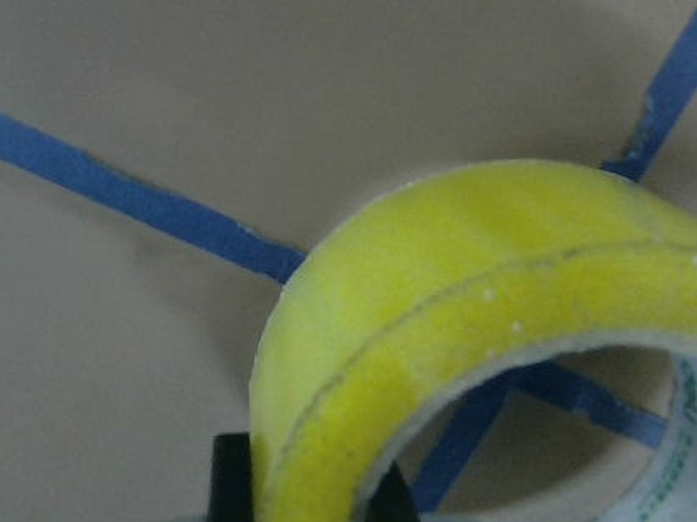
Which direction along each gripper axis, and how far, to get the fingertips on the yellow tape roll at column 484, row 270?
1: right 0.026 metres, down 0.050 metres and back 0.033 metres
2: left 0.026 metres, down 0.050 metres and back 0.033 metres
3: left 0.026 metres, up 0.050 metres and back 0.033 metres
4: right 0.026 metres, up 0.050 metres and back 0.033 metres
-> 4
